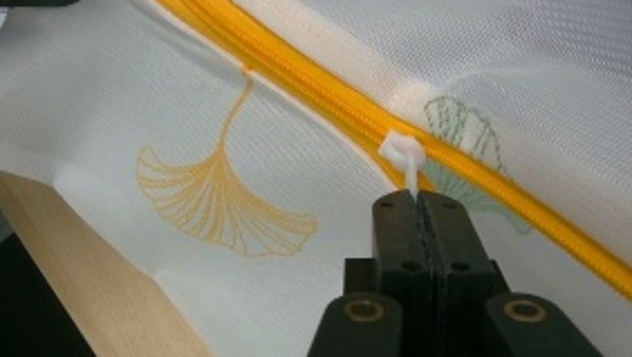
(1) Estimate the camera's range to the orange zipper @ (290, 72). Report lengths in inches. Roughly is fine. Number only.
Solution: 6
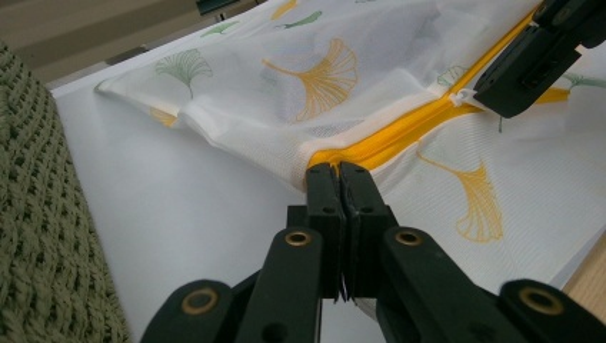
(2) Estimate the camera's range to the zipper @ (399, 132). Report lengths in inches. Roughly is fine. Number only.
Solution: 6
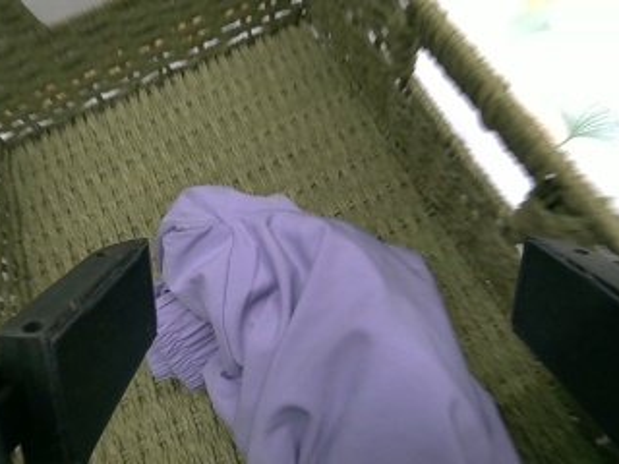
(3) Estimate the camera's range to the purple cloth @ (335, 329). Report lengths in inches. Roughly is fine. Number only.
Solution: 6
